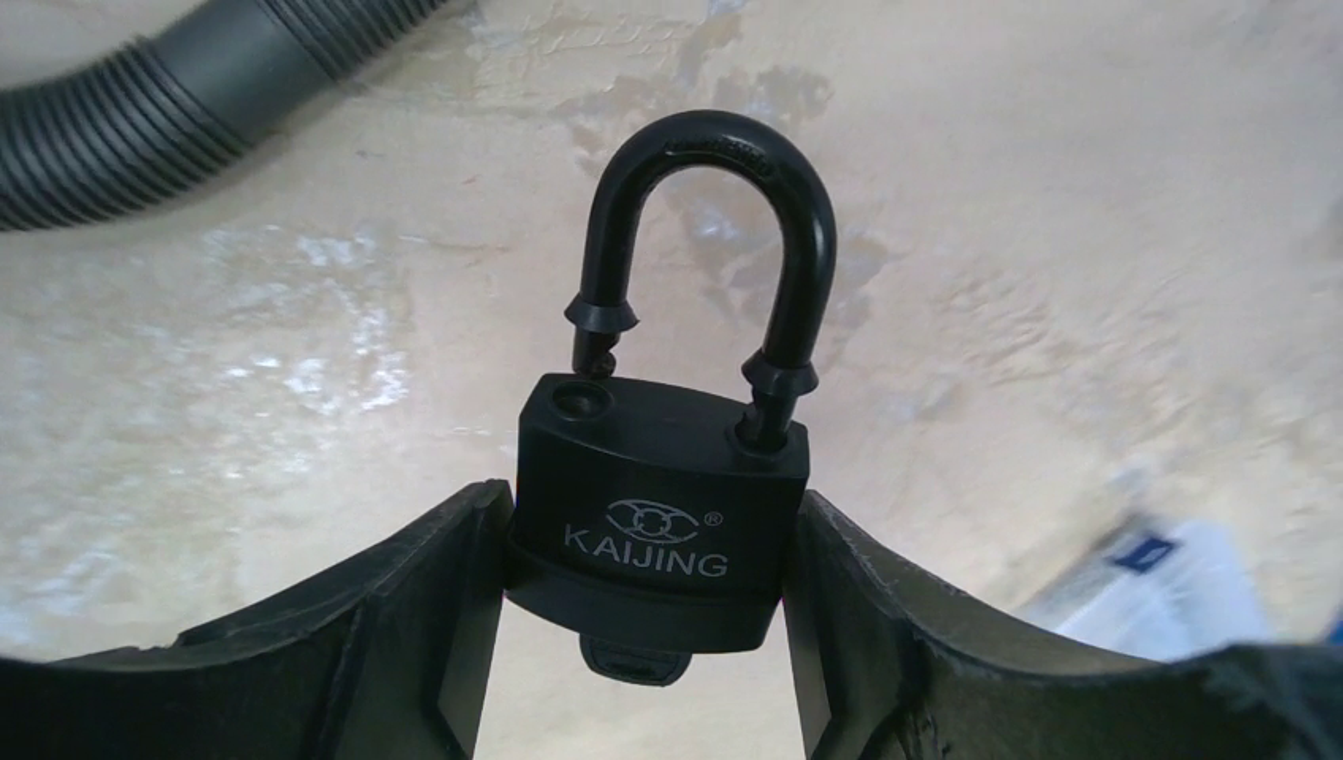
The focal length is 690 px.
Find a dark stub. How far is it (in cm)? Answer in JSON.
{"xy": [637, 657], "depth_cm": 12.9}
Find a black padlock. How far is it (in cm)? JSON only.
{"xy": [658, 515], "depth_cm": 11.8}
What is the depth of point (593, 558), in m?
0.12
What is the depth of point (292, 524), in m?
0.29
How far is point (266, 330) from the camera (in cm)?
27.8
